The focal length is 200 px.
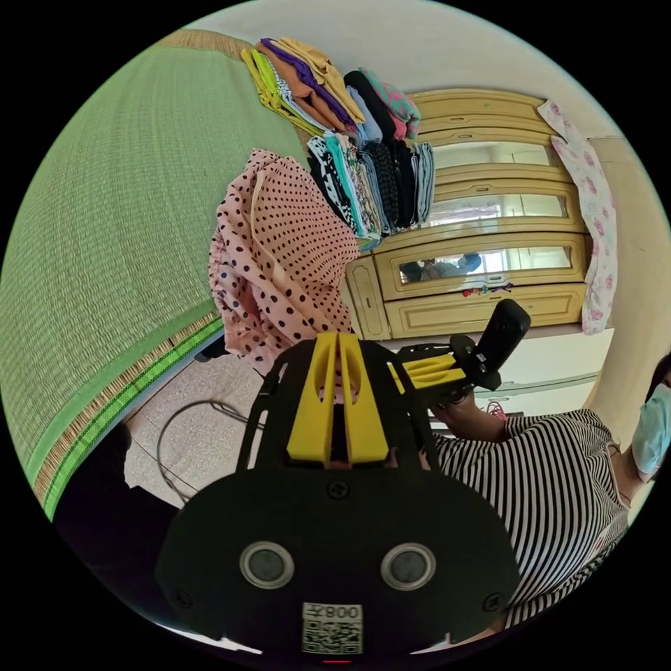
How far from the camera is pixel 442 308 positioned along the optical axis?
129.3 cm

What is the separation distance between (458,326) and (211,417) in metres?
1.589

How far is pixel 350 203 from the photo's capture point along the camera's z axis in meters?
0.477

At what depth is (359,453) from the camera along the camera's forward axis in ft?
0.202

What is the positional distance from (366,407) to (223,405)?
0.799 meters

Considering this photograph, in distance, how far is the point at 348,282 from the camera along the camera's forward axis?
1.494 metres

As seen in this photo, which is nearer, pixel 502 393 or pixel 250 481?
pixel 250 481

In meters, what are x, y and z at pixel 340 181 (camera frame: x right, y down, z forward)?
(0.003, -0.460, 0.455)

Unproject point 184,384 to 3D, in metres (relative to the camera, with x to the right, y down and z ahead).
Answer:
(-0.540, 0.151, 0.555)

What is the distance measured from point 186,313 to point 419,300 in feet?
4.604

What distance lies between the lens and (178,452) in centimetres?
49.4

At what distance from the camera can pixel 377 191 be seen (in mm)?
681

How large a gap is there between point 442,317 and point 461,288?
0.261 m

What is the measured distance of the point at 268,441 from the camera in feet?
0.209

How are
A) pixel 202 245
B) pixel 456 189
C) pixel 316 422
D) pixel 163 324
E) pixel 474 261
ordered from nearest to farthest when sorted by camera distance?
pixel 316 422, pixel 163 324, pixel 202 245, pixel 456 189, pixel 474 261

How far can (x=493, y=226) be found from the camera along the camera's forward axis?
0.884 m

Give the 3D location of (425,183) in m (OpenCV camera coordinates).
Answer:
(0.366, -0.670, 0.625)

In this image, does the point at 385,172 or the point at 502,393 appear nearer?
the point at 385,172

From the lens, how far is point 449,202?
92.5cm

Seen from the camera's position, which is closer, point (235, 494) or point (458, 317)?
point (235, 494)

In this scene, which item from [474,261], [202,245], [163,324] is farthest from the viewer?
[474,261]

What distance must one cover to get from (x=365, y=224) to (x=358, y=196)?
0.280 feet

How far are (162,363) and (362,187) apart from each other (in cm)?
67.3
